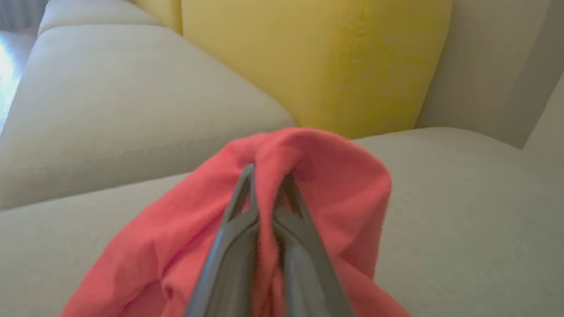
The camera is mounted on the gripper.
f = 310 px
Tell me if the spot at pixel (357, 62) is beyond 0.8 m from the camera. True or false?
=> false
